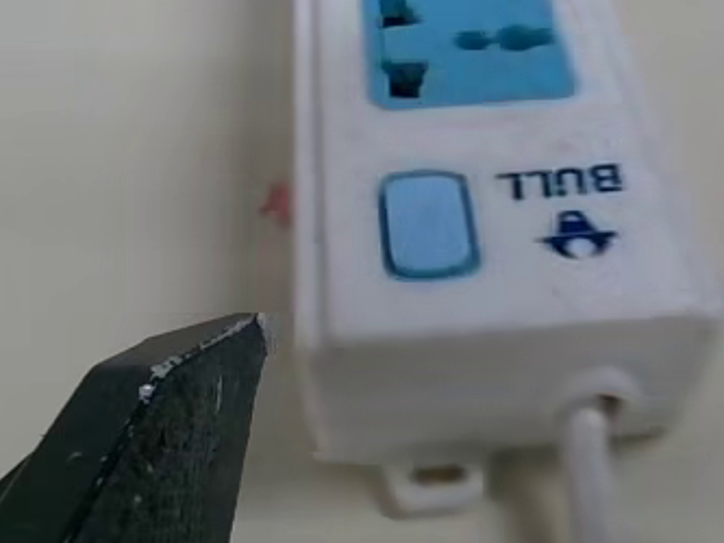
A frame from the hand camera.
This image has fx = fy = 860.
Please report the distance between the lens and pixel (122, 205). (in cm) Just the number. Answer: 16.7
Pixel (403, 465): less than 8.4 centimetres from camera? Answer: No
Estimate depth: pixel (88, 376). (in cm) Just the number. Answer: 7.9
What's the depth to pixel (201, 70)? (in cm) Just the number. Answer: 19.2
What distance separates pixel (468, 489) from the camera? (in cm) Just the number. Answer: 12.2
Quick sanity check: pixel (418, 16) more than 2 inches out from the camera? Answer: Yes
